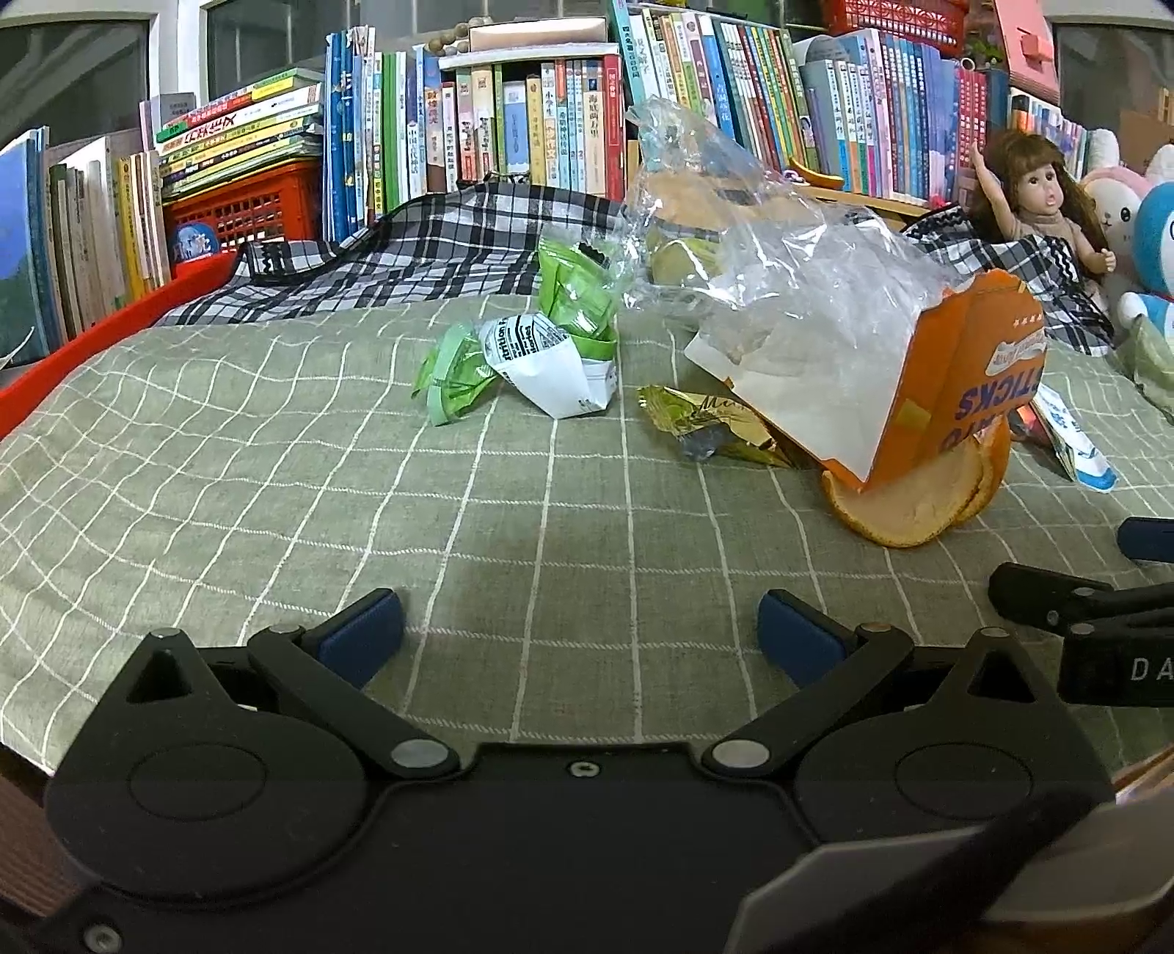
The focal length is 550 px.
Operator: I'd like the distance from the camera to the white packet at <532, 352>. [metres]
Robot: ~0.226 m
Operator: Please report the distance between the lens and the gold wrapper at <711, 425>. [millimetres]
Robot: ~206 mm
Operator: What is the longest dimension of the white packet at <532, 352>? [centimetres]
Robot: ~6.5 cm
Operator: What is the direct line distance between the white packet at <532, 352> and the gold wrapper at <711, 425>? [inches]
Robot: ~3.1 in
